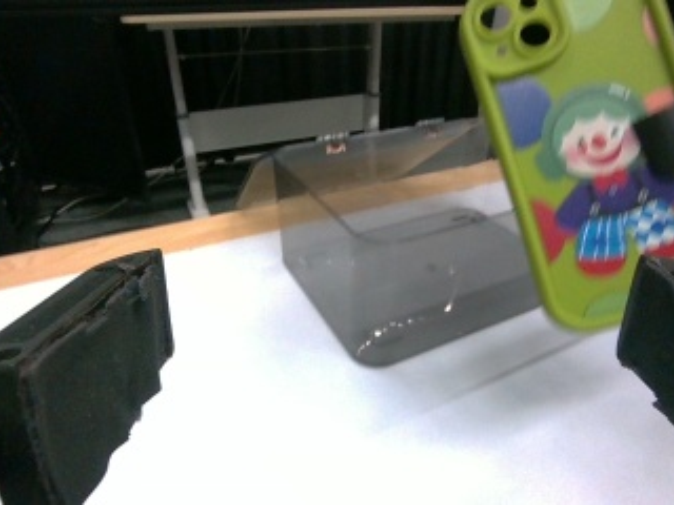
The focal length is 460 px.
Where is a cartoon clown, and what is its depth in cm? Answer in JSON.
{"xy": [626, 203], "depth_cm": 18.3}
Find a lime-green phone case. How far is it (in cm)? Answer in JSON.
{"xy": [576, 62], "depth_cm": 18.8}
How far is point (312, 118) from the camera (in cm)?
183.7
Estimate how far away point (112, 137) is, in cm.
153.3
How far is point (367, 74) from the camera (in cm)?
185.0
